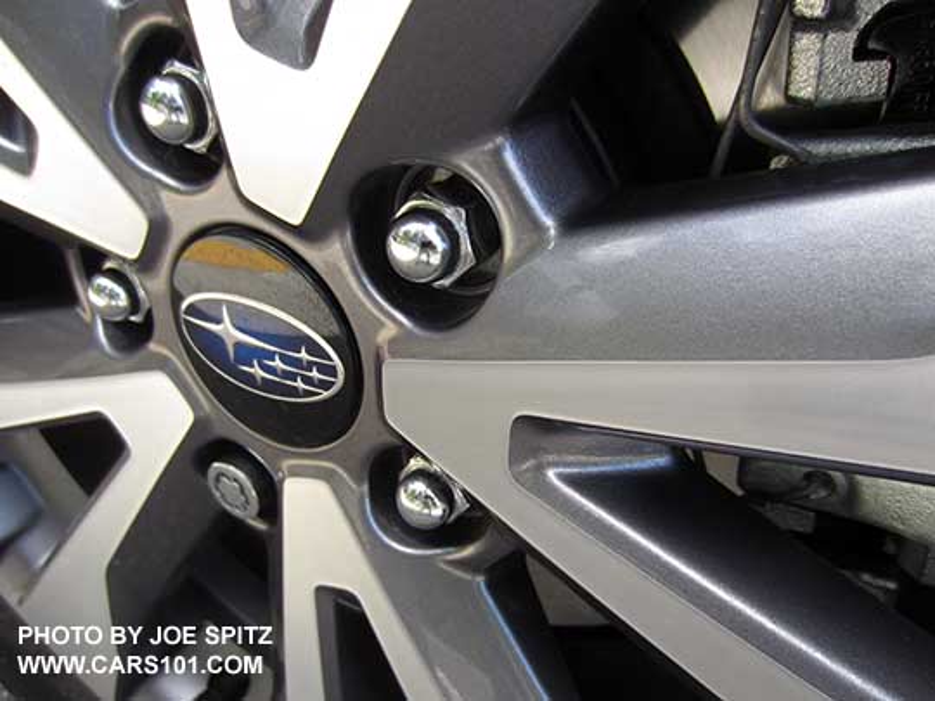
The bolt at (430, 241) appears at a camera distance of 41.1 cm.
The image puts the blue oval badge at a depth of 44.8 cm.
In this image, the depth of the metal fastener at (428, 495) is roughly 44.6 cm.
